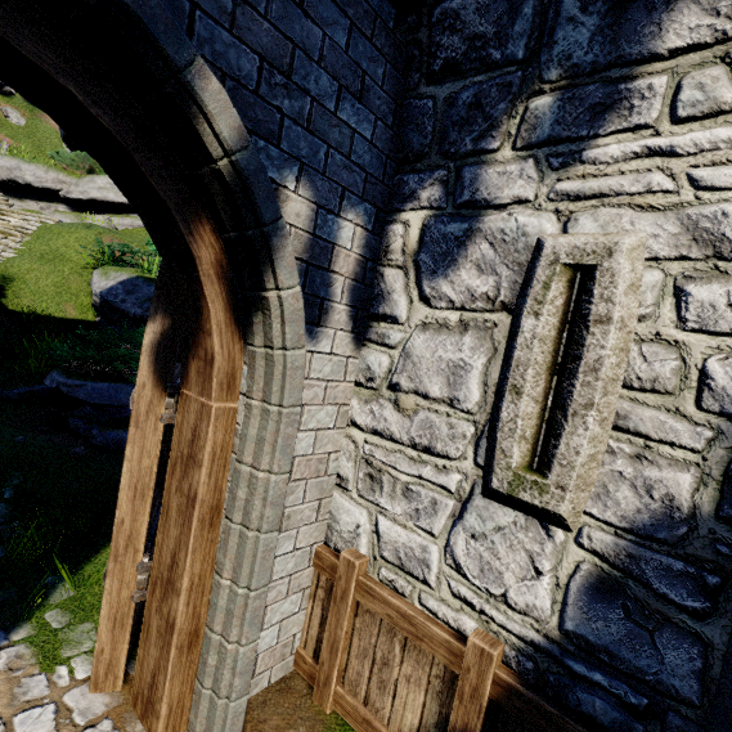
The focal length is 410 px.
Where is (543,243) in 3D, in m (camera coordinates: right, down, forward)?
(0.99, -0.68, 2.34)

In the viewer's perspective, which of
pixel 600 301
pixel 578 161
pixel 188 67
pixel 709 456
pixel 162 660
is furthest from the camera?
pixel 162 660

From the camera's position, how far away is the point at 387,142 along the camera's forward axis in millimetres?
2966

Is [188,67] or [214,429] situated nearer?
[188,67]

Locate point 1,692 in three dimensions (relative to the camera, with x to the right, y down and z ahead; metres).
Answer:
(-2.37, 2.13, 2.60)

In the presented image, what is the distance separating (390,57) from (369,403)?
240 centimetres

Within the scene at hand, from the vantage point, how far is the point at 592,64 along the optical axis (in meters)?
2.25

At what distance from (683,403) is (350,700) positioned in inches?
112

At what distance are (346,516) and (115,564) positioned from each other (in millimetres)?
1574

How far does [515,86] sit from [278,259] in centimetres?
180

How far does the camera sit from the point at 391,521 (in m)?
2.87

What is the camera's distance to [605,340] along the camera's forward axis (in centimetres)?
210

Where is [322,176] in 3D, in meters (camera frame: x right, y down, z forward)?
(-0.28, -1.17, 2.57)

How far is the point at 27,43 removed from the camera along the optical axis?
1.49 m

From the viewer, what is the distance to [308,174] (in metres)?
2.49

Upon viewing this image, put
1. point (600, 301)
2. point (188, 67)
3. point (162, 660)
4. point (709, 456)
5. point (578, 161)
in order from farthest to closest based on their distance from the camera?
point (162, 660) > point (578, 161) > point (600, 301) > point (709, 456) > point (188, 67)

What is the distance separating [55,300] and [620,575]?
1357 centimetres

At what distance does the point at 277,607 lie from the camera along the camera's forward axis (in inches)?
117

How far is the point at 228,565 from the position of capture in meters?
2.45

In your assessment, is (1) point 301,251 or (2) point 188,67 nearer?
(2) point 188,67

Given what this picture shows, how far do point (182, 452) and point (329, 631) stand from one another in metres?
1.71

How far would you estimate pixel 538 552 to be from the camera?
2.26 meters

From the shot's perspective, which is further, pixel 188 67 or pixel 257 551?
pixel 257 551
